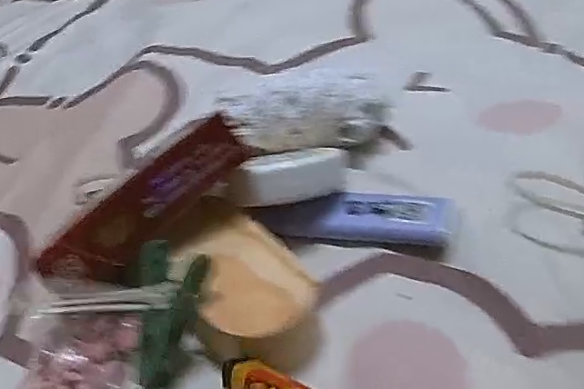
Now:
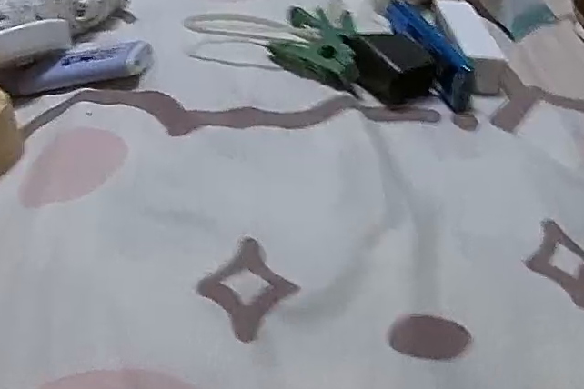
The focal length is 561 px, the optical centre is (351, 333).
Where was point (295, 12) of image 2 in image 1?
out of view
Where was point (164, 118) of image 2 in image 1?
[504, 325]
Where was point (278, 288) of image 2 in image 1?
out of view
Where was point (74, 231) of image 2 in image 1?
out of view
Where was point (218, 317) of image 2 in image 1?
out of view
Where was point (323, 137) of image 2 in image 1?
out of view
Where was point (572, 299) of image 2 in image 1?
out of view
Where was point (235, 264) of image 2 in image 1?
out of view
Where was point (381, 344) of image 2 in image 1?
out of view
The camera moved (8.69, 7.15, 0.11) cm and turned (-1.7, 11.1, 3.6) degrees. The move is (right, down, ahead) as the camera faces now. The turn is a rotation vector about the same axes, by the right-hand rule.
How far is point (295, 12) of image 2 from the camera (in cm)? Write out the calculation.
Same point in image 1: out of view, so can't triangulate
Depth: about 23.6 cm
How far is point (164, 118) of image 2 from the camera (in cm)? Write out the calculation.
Same point in image 1: (504, 325)
Lens distortion: too large to triangulate
Depth: about 19.7 cm
